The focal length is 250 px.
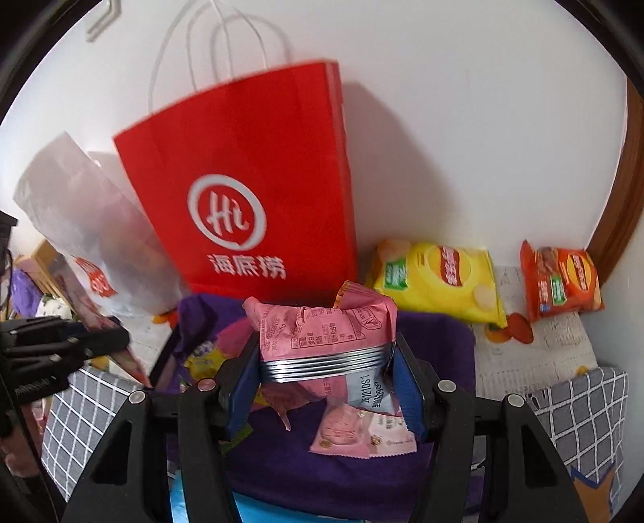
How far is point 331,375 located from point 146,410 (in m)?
0.074

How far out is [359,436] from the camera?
18.1 centimetres

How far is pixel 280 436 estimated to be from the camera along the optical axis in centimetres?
19.6

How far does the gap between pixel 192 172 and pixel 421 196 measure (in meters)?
0.258

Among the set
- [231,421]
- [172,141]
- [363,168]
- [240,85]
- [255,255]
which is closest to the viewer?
[231,421]

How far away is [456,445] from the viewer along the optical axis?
4.7 centimetres

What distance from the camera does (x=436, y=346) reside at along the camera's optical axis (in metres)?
0.234

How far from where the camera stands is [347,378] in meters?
0.099

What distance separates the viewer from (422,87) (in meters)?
0.190

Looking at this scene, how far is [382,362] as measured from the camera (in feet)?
0.335

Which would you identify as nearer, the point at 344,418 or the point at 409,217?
the point at 344,418

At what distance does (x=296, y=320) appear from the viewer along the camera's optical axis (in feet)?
0.348

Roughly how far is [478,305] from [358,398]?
0.747 feet

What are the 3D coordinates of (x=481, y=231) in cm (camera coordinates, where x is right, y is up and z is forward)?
(22.2, 6.1, 30.3)

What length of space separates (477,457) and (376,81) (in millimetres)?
386

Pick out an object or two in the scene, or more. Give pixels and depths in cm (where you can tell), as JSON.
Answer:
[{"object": "checked tablecloth", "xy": [580, 406]}, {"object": "pink snack bag", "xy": [322, 334], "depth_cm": 10.1}, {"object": "yellow chip bag", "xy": [438, 277], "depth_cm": 27.5}]

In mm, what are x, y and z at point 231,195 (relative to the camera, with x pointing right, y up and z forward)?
(-83, 68, 196)

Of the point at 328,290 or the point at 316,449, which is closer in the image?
the point at 316,449
